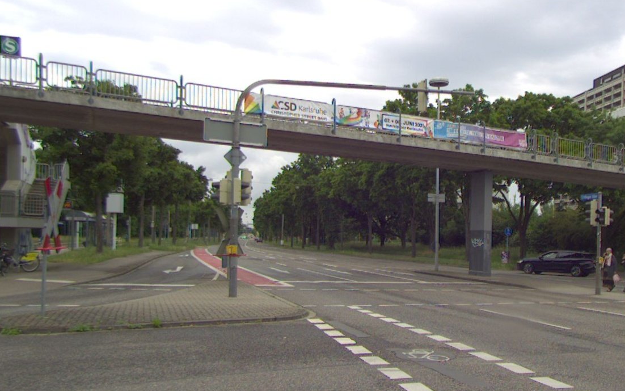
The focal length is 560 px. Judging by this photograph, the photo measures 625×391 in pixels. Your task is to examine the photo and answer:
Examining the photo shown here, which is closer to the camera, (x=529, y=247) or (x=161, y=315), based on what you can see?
(x=161, y=315)

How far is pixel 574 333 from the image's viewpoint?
793 cm

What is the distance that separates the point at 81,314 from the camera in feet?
28.8

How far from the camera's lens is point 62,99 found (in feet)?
65.4

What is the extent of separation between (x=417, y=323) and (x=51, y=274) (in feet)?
42.3

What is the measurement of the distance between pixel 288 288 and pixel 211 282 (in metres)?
2.16

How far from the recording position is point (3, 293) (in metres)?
11.7

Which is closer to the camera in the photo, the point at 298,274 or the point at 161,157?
the point at 298,274

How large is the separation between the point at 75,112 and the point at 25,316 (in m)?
13.2

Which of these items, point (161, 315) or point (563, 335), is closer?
point (563, 335)

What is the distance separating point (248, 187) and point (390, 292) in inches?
171

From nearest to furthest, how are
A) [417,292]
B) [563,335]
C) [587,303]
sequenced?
[563,335] → [587,303] → [417,292]

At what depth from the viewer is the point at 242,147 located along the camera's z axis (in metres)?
14.5

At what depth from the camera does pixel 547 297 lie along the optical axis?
1349cm

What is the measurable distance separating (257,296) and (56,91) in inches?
465

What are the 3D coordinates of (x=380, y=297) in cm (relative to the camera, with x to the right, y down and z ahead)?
(156, 222, 1250)

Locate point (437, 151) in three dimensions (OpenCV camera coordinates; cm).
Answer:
(564, -189, 2476)

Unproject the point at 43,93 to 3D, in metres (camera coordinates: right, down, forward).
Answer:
(-8.70, -3.14, 19.62)

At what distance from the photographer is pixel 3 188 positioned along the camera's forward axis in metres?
23.7

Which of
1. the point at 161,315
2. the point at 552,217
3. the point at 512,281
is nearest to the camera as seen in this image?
the point at 161,315

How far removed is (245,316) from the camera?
883 cm

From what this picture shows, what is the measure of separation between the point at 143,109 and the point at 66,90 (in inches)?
97.4

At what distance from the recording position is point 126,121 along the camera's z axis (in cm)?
2132
